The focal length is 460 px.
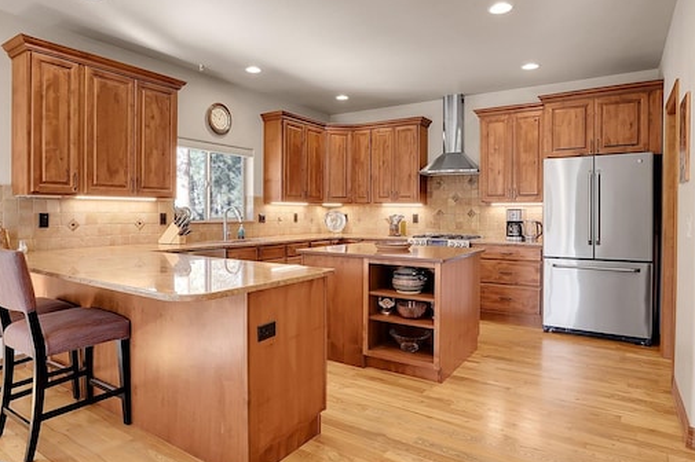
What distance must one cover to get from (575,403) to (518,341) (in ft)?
4.49

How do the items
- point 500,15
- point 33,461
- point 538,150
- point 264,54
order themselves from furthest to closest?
point 538,150 → point 264,54 → point 500,15 → point 33,461

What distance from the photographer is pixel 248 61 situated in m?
4.28

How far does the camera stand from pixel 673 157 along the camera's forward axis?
3649mm

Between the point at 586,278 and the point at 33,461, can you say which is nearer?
the point at 33,461

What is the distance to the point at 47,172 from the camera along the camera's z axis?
3.15 m

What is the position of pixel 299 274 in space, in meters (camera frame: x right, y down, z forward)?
(-0.23, 0.21, 2.20)

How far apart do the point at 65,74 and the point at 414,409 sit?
3311 millimetres

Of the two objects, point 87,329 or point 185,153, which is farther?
point 185,153

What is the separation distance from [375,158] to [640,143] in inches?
115

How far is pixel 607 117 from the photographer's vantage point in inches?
177

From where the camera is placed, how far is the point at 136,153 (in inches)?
147

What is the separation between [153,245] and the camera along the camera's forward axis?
409 cm

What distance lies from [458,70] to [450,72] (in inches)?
3.4

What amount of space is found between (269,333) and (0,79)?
2.86 m

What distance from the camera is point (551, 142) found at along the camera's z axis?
4.78m

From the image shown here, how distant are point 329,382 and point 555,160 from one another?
10.2ft

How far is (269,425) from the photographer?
2.10 meters

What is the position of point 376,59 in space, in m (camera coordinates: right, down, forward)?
(0.27, -1.64, 4.39)

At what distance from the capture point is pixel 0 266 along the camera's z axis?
2038 mm

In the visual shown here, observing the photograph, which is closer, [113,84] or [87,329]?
[87,329]

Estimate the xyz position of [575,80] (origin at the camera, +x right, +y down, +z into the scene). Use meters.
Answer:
(2.50, -1.66, 5.16)

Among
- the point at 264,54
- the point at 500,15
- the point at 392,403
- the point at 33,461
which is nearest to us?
the point at 33,461
